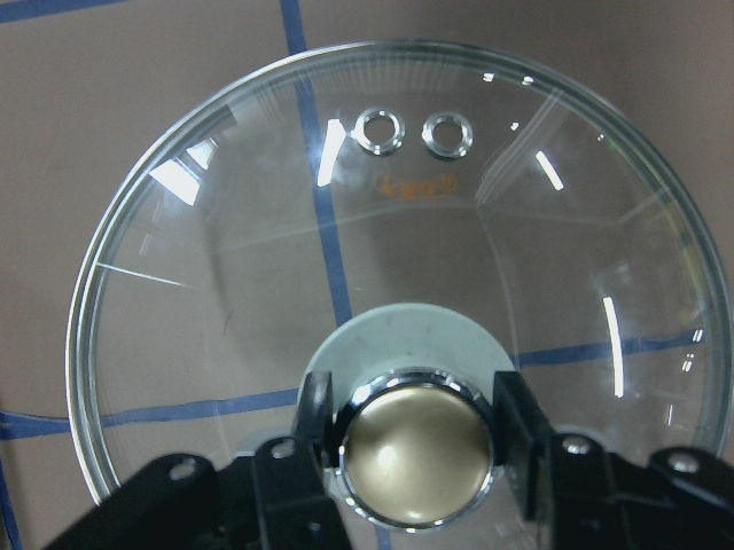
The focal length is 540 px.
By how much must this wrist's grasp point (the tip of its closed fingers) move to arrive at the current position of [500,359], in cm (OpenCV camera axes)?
(2.7, -1.2, 0.7)

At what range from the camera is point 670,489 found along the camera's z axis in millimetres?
98

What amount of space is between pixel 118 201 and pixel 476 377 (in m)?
0.139

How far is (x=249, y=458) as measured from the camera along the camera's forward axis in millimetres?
108

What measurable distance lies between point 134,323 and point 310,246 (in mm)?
113

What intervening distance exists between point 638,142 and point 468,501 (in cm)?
14.3

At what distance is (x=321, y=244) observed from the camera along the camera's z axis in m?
0.305

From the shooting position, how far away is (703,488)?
0.093 meters

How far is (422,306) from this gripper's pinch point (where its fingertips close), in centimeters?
3.0

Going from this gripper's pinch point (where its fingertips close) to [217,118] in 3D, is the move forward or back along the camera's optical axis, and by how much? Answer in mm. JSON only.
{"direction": "forward", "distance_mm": 42}

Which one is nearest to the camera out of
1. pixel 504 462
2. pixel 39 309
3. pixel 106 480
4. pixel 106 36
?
pixel 504 462

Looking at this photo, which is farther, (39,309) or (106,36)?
(39,309)

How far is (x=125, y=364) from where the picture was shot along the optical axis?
0.318 metres

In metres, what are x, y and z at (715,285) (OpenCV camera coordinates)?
(0.131, 0.005, 0.206)

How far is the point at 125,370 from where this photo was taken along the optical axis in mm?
318

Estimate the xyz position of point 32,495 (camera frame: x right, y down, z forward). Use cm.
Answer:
(-21.4, 13.9, 33.2)

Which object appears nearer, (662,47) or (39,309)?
(662,47)

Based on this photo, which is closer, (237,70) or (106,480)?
(106,480)

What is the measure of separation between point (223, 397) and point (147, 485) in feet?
0.758

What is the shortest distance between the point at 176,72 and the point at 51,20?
0.071m

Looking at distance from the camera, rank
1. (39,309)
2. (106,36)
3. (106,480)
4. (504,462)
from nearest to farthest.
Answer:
(504,462) → (106,480) → (106,36) → (39,309)

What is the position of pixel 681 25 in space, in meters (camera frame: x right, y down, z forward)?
(0.163, -0.132, 0.285)

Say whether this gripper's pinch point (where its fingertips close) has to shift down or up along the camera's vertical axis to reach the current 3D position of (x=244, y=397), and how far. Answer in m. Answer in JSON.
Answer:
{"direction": "down", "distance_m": 0.036}

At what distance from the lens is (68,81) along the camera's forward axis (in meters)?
0.289

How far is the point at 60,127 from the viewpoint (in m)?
0.294

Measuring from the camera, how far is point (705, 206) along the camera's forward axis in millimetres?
302
